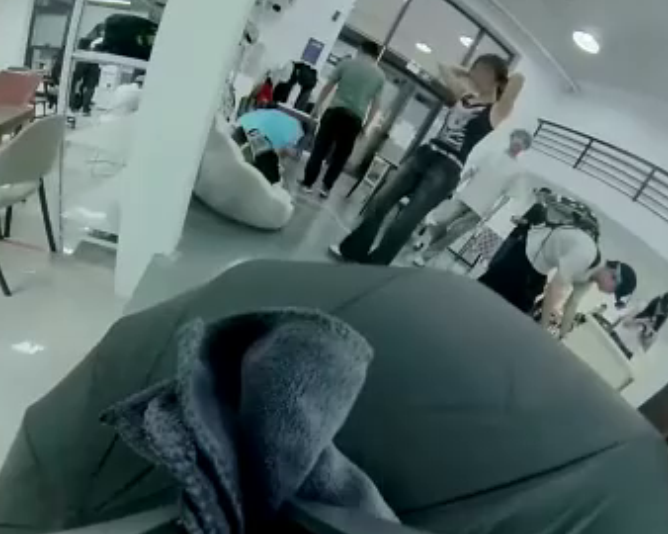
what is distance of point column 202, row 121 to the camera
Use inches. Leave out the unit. 39.5
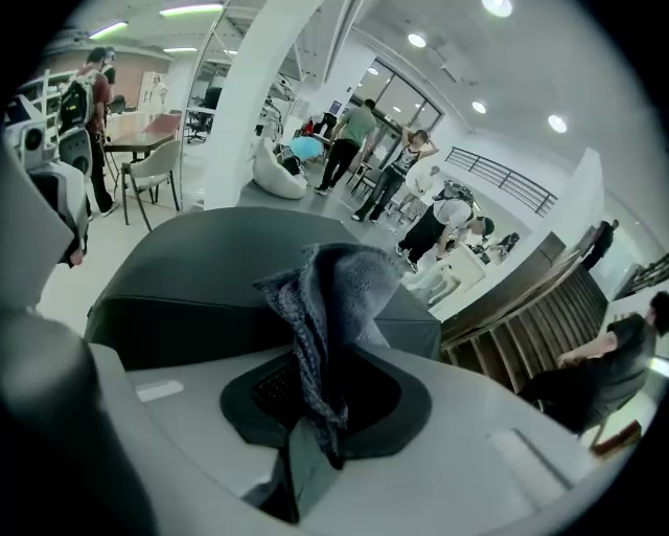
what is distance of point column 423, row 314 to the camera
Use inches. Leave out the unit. 7.9
